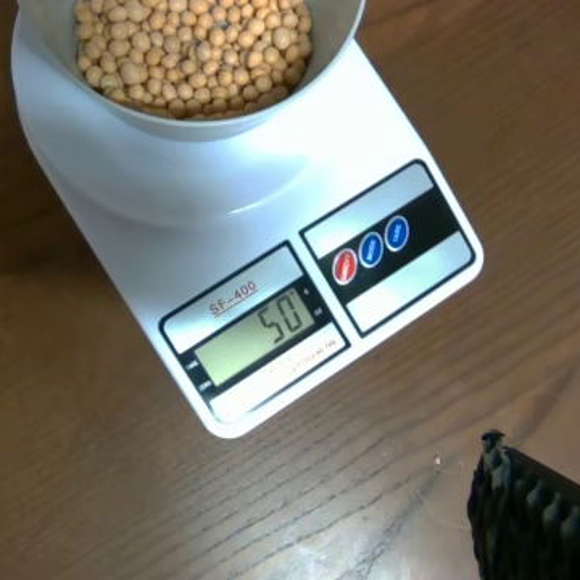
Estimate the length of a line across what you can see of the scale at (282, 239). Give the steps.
True size ≈ 15.0 cm
Opposite edges: (95, 250), (376, 74)
Size in pixels = √((376 - 95)² + (250 - 74)²) = 332 px
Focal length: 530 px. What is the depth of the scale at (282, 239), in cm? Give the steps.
Depth = focal length × true size / size in pixels = 530 × 15.0 / 332 = 23.9 cm
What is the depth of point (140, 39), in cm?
19.9
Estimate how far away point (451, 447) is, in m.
0.245
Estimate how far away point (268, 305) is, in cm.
22.7
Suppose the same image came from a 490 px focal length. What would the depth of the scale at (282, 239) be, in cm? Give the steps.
Depth = focal length × true size / size in pixels = 490 × 15.0 / 332 = 22.1 cm
